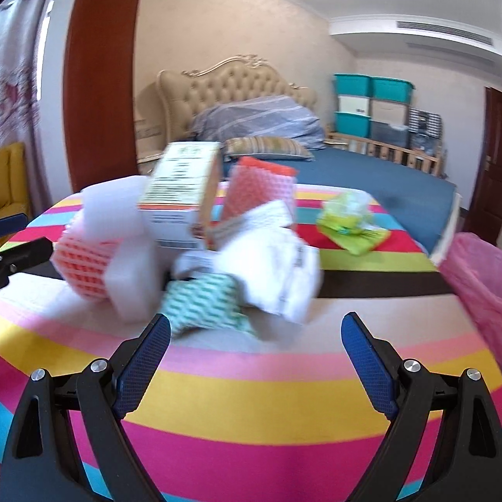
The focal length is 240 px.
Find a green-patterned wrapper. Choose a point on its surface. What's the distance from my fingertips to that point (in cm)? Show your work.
Where the fingertips would meet: at (258, 320), depth ≈ 12.9 cm
Green-patterned wrapper: at (208, 304), depth ≈ 16.1 cm
Forward = object depth - fingertip depth = 16.1 - 12.9 = 3.2 cm
Right of the fingertips ≈ -3.4 cm
Down from the fingertips ≈ -0.2 cm
Distance = √(forward² + right² + down²) = √(3.2² + (-3.4)² + (-0.2)²) = 4.7 cm
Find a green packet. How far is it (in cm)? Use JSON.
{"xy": [351, 223], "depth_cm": 24.8}
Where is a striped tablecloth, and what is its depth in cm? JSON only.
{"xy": [254, 390], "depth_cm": 13.9}
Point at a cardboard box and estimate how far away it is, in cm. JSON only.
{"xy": [180, 188], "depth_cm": 16.9}
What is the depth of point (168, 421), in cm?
11.5
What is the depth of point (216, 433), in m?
0.111
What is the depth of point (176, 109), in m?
1.671
